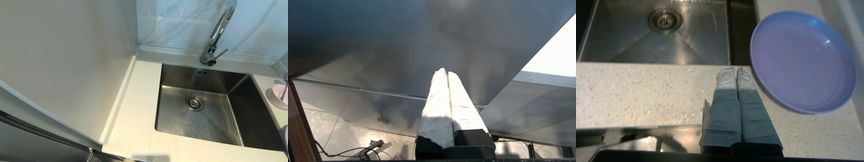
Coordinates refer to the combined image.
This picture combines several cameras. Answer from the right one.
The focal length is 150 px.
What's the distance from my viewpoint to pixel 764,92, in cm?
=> 25.5
